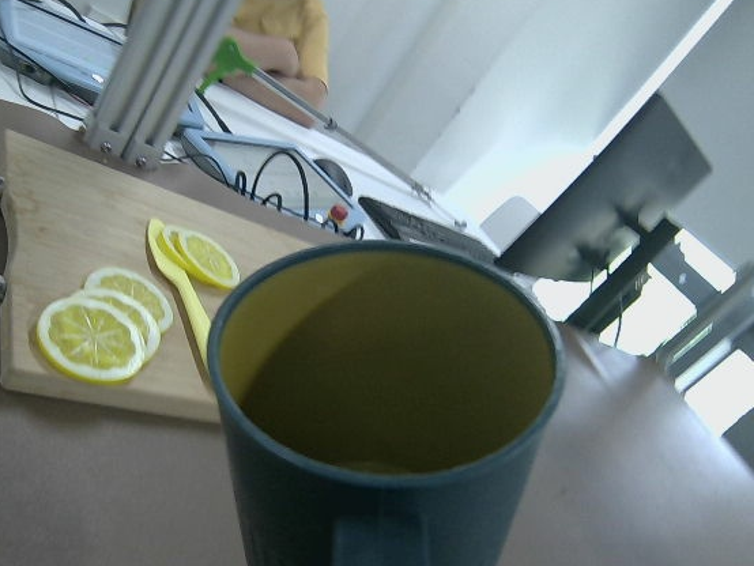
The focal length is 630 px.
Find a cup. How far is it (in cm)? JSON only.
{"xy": [355, 523], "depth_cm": 11.8}
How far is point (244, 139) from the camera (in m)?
1.058
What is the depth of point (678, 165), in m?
1.043
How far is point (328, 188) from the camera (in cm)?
116.0
